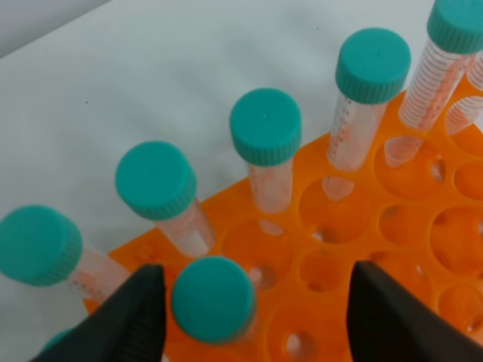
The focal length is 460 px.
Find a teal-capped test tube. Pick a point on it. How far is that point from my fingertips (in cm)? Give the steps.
Where the fingertips would meet: pixel (258, 295), depth ≈ 12.4 cm
Teal-capped test tube: pixel (211, 298), depth ≈ 10.5 cm
Ahead = object depth − fingertip depth = 10.5 − 12.4 = -1.9 cm
Right of the fingertips ≈ -1.1 cm
Down from the fingertips ≈ -0.4 cm
Total distance = √(ahead² + right² + down²) = √((-1.9)² + (-1.1)² + (-0.4)²) = 2.2 cm
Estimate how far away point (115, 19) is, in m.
0.301
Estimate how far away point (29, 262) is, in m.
0.108
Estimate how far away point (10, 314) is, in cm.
21.4
